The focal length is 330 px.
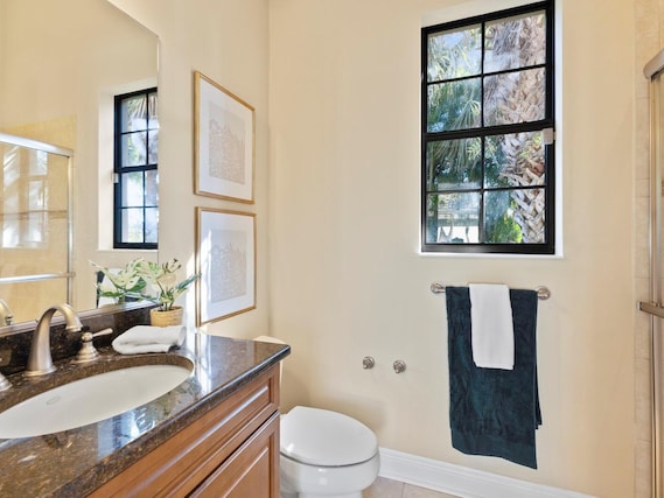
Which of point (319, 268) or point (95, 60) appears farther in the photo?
point (319, 268)

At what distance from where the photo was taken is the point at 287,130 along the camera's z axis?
194 cm

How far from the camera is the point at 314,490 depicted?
126 centimetres

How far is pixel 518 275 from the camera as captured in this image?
1.53m

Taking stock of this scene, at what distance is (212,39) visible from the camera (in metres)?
1.54

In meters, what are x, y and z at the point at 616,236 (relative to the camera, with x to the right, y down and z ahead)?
(1.22, -0.05, 1.41)

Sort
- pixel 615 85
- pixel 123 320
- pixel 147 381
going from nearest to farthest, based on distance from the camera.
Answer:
pixel 147 381 < pixel 123 320 < pixel 615 85

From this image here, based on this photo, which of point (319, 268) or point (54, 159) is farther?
point (319, 268)

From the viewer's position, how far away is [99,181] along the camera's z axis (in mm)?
1102

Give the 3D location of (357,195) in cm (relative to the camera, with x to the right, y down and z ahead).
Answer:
(14, -29, 179)

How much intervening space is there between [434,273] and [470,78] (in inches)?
40.2

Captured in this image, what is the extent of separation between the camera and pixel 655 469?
52.4 inches

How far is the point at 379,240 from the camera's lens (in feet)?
5.75

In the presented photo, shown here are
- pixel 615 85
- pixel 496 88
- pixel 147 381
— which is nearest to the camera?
pixel 147 381

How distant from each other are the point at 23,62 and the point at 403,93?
1484mm

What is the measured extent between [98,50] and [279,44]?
113 cm

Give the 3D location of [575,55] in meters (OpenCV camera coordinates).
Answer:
(1.07, -0.85, 1.44)

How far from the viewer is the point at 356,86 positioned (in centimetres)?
179

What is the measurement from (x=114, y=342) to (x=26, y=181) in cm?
50

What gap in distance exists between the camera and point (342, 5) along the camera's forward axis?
5.93ft

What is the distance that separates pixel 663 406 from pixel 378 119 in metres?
1.78

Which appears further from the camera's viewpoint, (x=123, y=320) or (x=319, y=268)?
(x=319, y=268)

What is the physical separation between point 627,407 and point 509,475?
1.97ft
